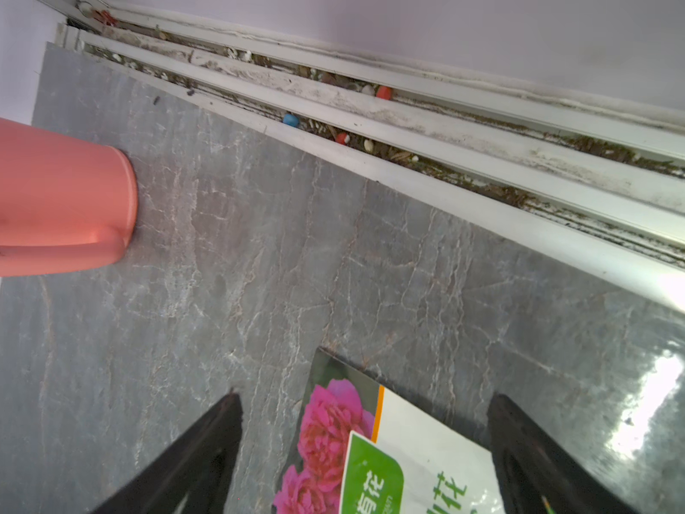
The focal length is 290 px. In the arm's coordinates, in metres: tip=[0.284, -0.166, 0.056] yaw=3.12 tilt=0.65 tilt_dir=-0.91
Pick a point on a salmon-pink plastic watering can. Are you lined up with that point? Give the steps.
Salmon-pink plastic watering can: at (41, 189)
Going straight down, the gripper lands at: (405, 367)
Error right in the picture ≈ -0.219 m
Error up in the picture ≈ 0.085 m
Picture right, in the arm's axes = (cos(yaw), sin(yaw)) = (cos(3.12), sin(3.12)) = (-1.000, 0.022)
Picture up, in the arm's axes = (-sin(yaw), cos(yaw)) = (-0.022, -1.000)
Move = error right × picture right + error up × picture up = -0.219 × (-1.000, 0.022) + 0.085 × (-0.022, -1.000) = (0.217, -0.090) m
Goal = tip + move = (0.284, -0.166) + (0.217, -0.090) = (0.501, -0.256) m
Distance to move = √(0.217² + (-0.090)²) = 0.235 m
Lined up (within 0.02 m)? 0.235 ≥ 0.02, so no
